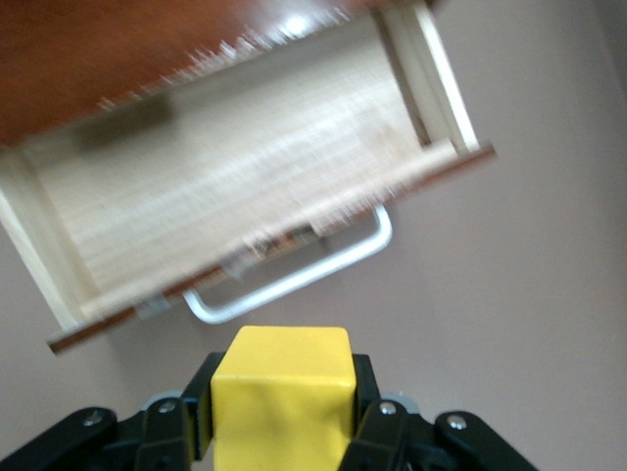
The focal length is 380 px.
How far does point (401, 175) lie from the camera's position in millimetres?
281

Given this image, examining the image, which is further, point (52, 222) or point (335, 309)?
point (335, 309)

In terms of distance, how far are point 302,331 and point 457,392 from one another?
39.6 cm

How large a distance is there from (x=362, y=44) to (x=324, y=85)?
47 millimetres

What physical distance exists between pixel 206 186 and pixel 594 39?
518 mm

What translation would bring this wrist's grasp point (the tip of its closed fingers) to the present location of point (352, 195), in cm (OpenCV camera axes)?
(3.7, -9.0, 11.5)

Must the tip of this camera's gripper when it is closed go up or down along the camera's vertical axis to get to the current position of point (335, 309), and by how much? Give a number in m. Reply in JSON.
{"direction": "down", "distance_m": 0.027}

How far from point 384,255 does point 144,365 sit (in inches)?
12.01

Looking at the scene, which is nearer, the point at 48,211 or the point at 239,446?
the point at 239,446

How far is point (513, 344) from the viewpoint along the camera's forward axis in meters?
0.487

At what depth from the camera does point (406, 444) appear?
0.104 metres

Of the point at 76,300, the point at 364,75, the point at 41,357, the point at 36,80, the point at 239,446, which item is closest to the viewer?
the point at 239,446

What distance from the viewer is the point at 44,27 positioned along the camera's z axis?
0.676 ft

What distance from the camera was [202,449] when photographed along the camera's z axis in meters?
0.123

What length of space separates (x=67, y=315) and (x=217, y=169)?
0.149 metres

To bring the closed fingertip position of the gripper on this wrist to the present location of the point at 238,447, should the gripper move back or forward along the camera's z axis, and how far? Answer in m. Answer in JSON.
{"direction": "back", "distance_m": 0.034}

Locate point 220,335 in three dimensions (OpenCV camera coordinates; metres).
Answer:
(-0.110, 0.113, 0.437)

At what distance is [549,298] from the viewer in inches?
19.27

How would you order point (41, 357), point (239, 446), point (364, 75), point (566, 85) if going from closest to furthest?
1. point (239, 446)
2. point (364, 75)
3. point (41, 357)
4. point (566, 85)

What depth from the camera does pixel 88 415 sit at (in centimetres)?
10.7

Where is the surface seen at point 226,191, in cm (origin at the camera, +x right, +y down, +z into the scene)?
(-7.2, -3.7, 30.8)

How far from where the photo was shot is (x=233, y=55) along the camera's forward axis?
8.60 inches

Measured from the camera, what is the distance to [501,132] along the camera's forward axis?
1.535ft

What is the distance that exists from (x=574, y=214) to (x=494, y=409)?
274mm

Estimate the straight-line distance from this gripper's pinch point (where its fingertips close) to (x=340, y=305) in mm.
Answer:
293

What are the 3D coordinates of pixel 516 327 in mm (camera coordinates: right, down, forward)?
(259, 116, 486)

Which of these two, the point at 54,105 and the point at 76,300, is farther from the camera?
the point at 76,300
